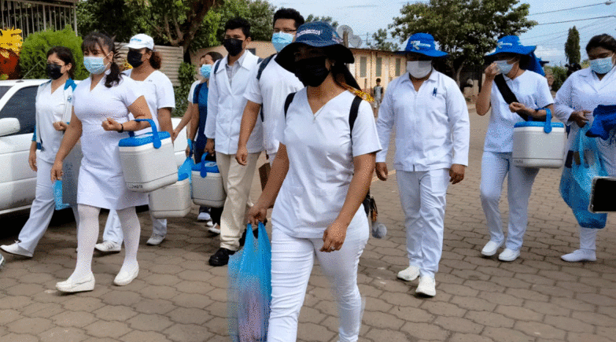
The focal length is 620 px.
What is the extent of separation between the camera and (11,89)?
6.18 metres

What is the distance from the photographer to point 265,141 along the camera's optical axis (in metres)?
5.30

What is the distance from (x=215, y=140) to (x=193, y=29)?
20.2 m

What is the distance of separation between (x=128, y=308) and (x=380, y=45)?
162ft

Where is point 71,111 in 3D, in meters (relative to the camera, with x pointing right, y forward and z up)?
(-1.94, 5.12, 0.49)

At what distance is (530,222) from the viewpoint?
7.19 m

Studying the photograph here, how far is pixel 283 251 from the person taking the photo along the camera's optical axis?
297 cm

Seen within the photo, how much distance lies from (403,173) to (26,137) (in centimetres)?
373

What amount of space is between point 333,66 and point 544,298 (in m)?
2.77

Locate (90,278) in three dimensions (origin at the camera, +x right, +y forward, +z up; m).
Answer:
(-1.63, 4.65, -0.80)

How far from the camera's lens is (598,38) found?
535cm

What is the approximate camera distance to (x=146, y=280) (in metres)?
4.99

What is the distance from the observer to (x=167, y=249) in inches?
232

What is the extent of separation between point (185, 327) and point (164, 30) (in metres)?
23.3

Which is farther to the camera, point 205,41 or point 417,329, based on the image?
point 205,41

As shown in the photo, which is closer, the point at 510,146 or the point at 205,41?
the point at 510,146

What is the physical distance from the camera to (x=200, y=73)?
6993 mm

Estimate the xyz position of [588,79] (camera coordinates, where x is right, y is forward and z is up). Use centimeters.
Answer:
(247, 546, 80)

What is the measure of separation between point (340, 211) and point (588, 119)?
3.36 metres

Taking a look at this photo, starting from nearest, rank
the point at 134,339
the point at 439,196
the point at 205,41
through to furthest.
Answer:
the point at 134,339 < the point at 439,196 < the point at 205,41

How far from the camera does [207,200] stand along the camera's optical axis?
19.0ft

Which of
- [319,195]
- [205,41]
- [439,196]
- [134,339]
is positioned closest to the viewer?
[319,195]
